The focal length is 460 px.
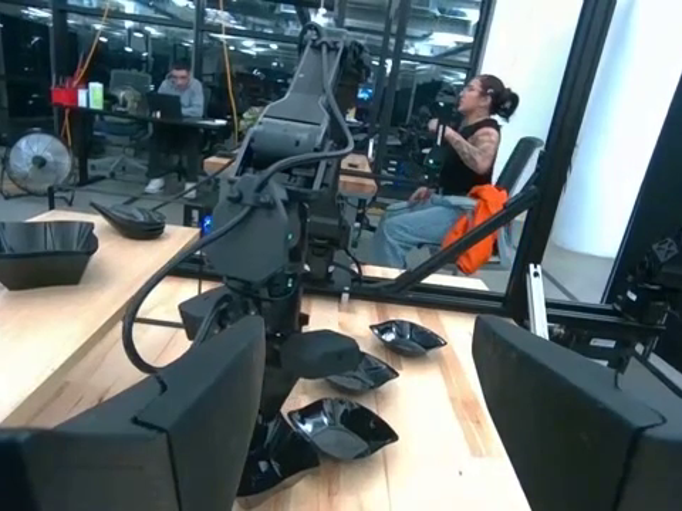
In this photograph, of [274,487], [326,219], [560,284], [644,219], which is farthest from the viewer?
[560,284]

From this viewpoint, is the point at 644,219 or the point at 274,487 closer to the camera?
the point at 274,487

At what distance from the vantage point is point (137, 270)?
454 millimetres

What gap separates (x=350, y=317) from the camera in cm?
74.8

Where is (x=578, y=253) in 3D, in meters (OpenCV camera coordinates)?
(1.912, -0.016, 3.733)

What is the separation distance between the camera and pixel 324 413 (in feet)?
1.559

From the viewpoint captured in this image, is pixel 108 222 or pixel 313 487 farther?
pixel 108 222

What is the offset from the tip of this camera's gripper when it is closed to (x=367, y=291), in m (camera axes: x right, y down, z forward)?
(0.039, 0.044, 0.709)

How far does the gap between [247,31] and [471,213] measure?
2827 mm

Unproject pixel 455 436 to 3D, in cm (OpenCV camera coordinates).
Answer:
(12.6, 20.1, 50.9)

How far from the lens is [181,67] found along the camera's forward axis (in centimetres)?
392.6

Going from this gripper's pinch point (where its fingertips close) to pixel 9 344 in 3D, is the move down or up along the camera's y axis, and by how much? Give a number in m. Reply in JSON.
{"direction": "down", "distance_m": 0.041}

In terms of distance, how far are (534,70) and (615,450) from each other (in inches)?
172.70

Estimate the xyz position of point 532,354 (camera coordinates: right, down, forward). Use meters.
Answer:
(0.035, 0.018, 0.084)

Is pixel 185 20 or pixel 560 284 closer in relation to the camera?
pixel 560 284

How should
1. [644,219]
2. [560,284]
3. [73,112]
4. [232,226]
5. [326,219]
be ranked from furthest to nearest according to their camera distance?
[73,112] → [560,284] → [644,219] → [326,219] → [232,226]

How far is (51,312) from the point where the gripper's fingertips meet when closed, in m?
0.340

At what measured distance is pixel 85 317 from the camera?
0.354 metres

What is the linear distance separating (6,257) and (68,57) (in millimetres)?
4491

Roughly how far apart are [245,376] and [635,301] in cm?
94.3

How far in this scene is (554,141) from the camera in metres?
0.743

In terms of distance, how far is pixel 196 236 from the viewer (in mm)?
584

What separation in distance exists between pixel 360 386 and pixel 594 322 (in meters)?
0.528

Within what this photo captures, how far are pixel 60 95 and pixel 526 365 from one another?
177.36 inches

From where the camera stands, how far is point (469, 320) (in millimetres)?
810

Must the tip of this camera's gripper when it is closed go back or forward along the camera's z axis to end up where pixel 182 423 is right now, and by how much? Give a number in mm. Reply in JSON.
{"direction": "back", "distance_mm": 48}

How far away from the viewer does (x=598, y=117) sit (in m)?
3.550
